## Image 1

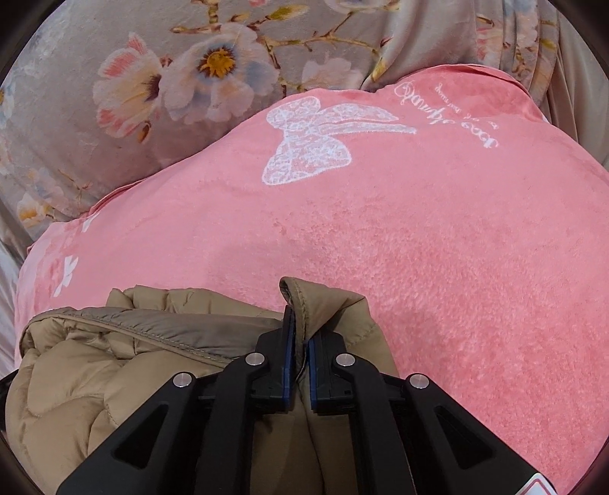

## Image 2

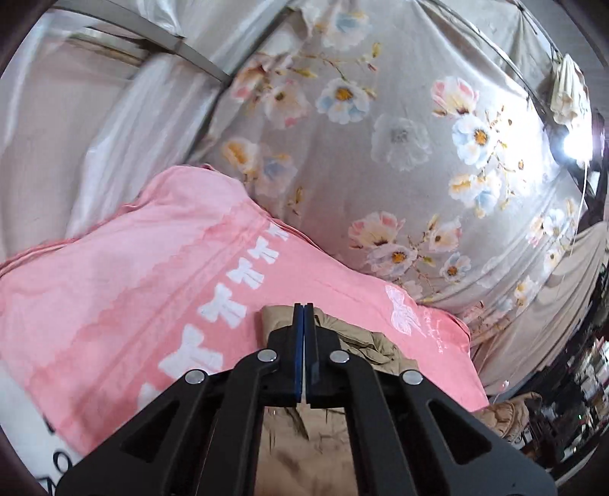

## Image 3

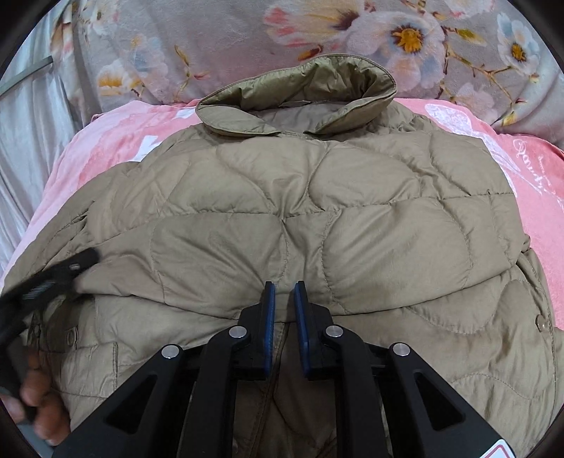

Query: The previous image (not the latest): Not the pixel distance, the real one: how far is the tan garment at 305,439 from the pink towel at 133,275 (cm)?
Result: The real-world distance between the tan garment at 305,439 and the pink towel at 133,275 is approximately 42.3 cm.
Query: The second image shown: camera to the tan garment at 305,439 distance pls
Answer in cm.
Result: The tan garment at 305,439 appears at a camera distance of 27.4 cm.
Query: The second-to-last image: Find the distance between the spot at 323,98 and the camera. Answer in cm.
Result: From the lens, the spot at 323,98 is about 65.0 cm away.
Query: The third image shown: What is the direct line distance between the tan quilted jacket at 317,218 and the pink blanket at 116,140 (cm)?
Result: Measured in 3D, the distance from the tan quilted jacket at 317,218 to the pink blanket at 116,140 is 48.8 cm.
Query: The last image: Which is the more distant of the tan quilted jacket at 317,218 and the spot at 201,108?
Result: Of the tan quilted jacket at 317,218 and the spot at 201,108, the one farther from the camera is the spot at 201,108.
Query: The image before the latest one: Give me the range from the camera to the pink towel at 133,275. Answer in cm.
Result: The camera sees the pink towel at 133,275 at a depth of 36.8 cm.
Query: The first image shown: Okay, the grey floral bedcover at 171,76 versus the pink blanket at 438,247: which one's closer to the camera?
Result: Between the grey floral bedcover at 171,76 and the pink blanket at 438,247, the one that comes first in depth is the pink blanket.
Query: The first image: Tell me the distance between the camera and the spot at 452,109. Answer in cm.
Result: The estimated depth of the spot at 452,109 from the camera is 30.3 cm.
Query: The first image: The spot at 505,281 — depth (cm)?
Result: The z-distance from the camera to the spot at 505,281 is 11.1 cm.
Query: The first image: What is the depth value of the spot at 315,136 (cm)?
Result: The spot at 315,136 sits 29.4 cm from the camera.
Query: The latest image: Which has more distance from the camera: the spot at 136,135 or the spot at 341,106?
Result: In terms of distance to the camera, between the spot at 341,106 and the spot at 136,135 the larger belongs to the spot at 136,135.
